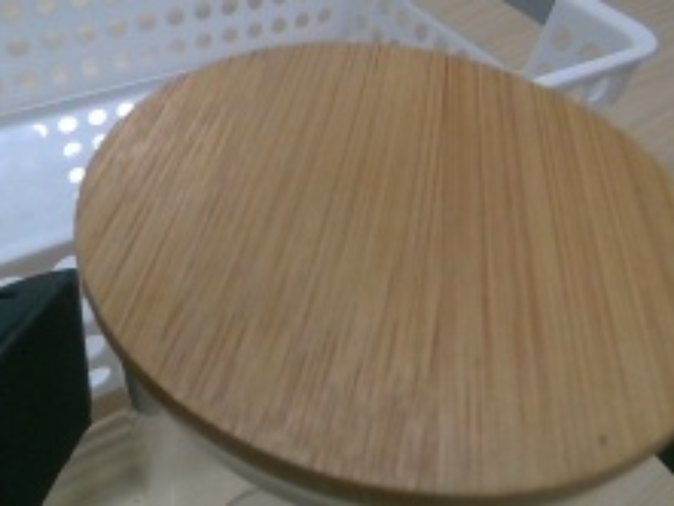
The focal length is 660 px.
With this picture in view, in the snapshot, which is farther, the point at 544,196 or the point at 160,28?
the point at 160,28

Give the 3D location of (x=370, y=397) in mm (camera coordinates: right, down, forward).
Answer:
(3, 12, 53)

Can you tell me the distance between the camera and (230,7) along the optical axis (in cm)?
31.1

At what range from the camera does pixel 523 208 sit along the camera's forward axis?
6.4 cm

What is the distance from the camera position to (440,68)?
0.081 metres

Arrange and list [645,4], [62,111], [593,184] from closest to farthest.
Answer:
[593,184], [62,111], [645,4]

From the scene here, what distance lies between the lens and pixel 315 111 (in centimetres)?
7.1

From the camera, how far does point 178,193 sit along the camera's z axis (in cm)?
5.9

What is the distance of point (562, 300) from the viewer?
2.52 inches

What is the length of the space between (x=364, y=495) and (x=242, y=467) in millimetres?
11

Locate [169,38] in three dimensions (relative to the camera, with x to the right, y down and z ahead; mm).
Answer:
(-77, -99, 300)

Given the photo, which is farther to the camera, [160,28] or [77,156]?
[160,28]

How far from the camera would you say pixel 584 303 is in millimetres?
64

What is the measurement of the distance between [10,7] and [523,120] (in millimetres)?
244

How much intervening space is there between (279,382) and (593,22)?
235 mm

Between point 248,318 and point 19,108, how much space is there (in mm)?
262

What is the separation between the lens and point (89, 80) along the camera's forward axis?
0.288 m
